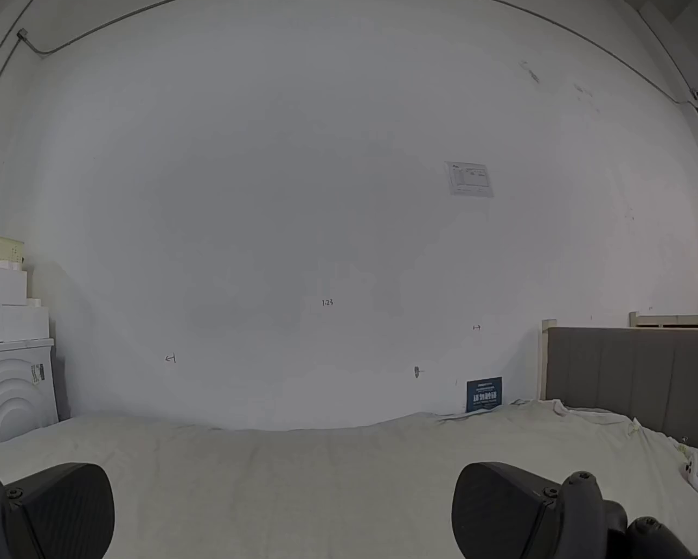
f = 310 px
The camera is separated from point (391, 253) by 4.0 ft.
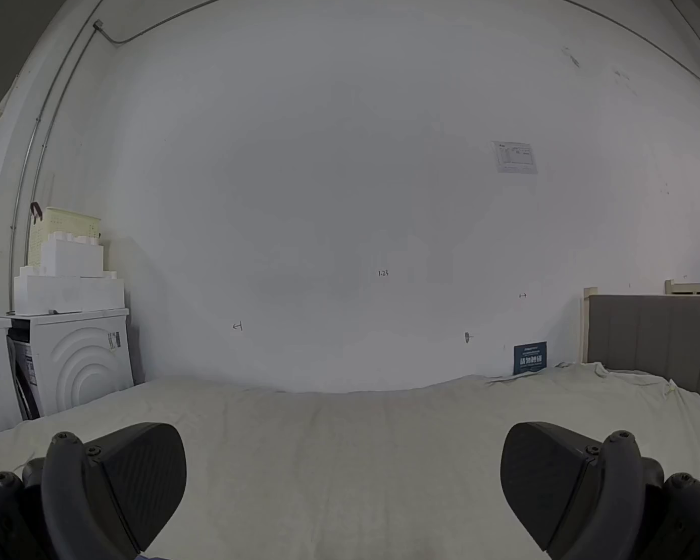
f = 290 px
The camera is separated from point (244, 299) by 3.9 ft.
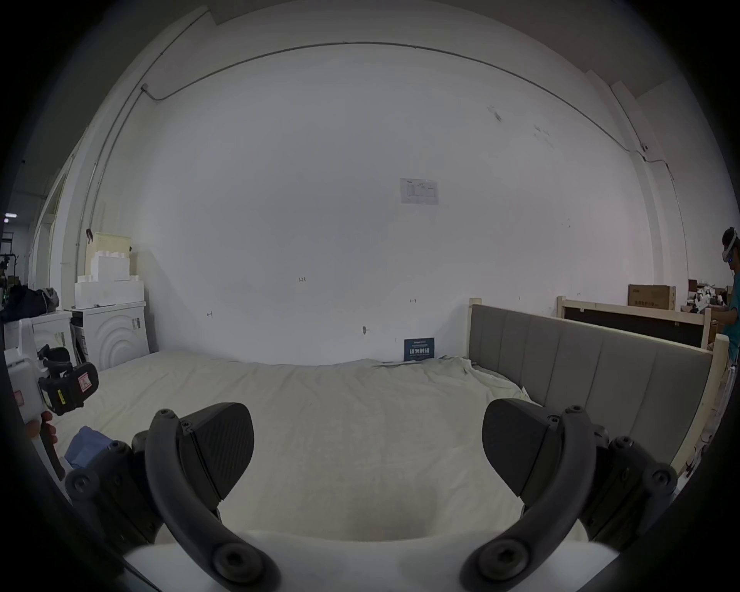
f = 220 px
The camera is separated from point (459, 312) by 4.0 ft.
